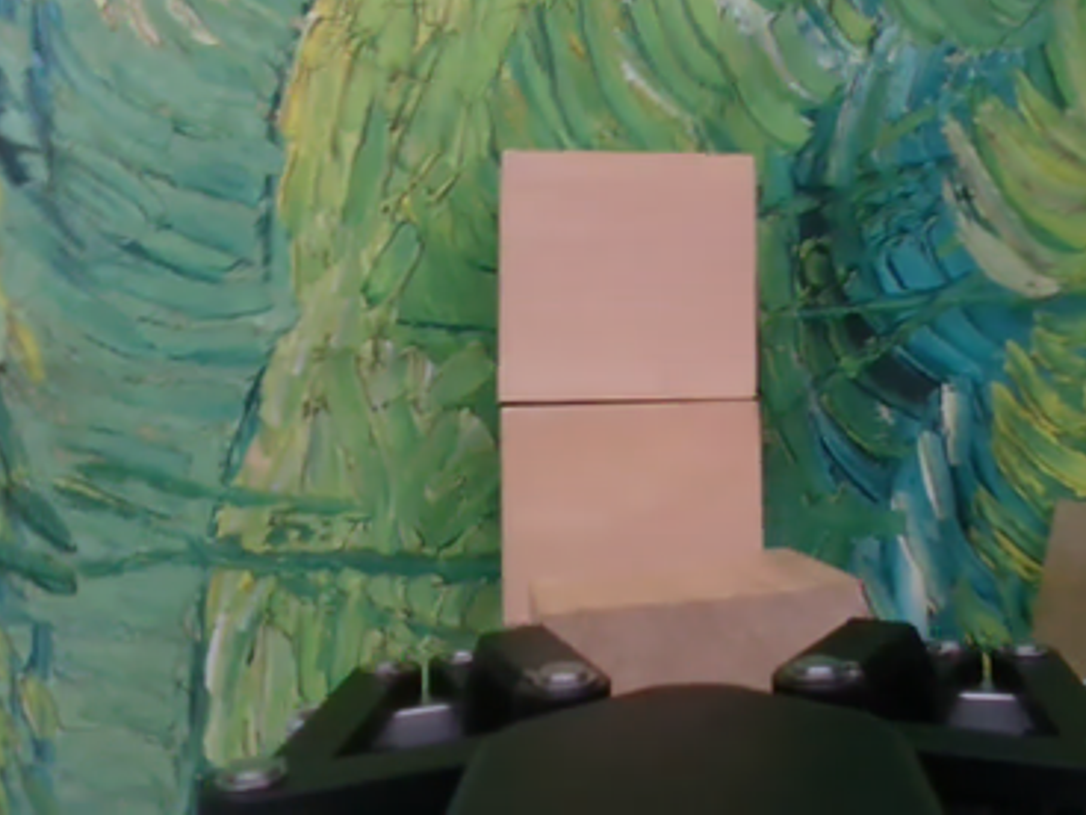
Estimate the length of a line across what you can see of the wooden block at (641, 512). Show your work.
Physical size ~ 6.0 cm
Edge pixels: (501, 515), (758, 510)
Apparent size = sqrt((758 - 501)**2 + (515 - 510)**2) = 257 px
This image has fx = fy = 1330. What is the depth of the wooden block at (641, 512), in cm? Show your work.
Distance from the camera = focal length * physical size / apparent size = 1330 * 6.0 / 257 = 31.1 cm
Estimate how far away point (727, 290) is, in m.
0.320
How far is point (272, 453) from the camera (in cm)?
34.9
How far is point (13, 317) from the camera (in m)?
0.342
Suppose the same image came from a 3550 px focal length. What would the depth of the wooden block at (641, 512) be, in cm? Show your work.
Distance from the camera = focal length * physical size / apparent size = 3550 * 6.0 / 257 = 82.9 cm
